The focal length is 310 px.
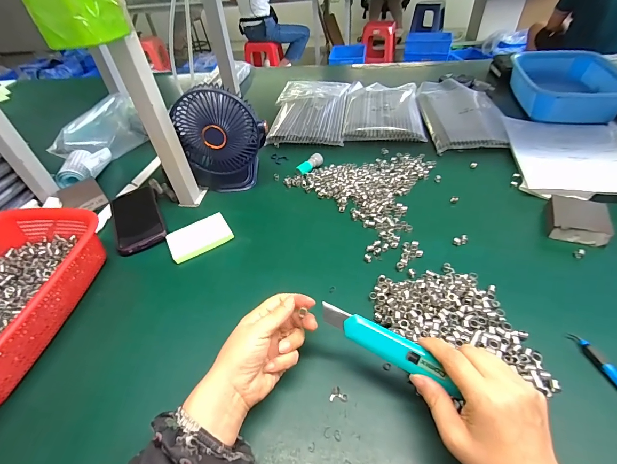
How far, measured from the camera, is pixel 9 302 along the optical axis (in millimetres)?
406

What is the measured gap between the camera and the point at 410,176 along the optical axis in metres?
0.598

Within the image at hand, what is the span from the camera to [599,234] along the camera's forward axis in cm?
44.0

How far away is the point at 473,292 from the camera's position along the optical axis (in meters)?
0.389

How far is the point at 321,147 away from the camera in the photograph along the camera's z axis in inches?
27.82

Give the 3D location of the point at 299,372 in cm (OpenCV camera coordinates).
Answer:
(-1.0, 15.6, 34.6)

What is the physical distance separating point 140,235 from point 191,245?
94 mm

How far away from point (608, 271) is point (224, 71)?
80.4cm

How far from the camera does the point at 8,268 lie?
45.8cm

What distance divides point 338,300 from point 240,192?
1.014 ft

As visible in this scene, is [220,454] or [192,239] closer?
[220,454]

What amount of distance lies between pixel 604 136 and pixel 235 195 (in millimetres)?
783

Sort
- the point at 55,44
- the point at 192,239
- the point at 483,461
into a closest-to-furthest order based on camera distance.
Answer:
1. the point at 483,461
2. the point at 55,44
3. the point at 192,239

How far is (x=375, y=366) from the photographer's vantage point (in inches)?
13.60

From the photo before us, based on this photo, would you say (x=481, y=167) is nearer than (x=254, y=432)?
No

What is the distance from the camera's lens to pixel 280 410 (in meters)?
0.324

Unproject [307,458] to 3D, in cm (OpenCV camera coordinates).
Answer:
(-0.1, 21.0, 28.9)

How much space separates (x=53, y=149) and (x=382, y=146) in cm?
84.1

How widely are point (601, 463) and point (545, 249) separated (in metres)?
0.264

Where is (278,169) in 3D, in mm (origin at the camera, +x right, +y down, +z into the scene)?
(-64, -132, 660)

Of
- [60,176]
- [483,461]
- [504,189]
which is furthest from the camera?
[60,176]

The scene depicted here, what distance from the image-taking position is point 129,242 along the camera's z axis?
50.6 cm

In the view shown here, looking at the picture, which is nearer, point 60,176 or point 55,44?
point 55,44
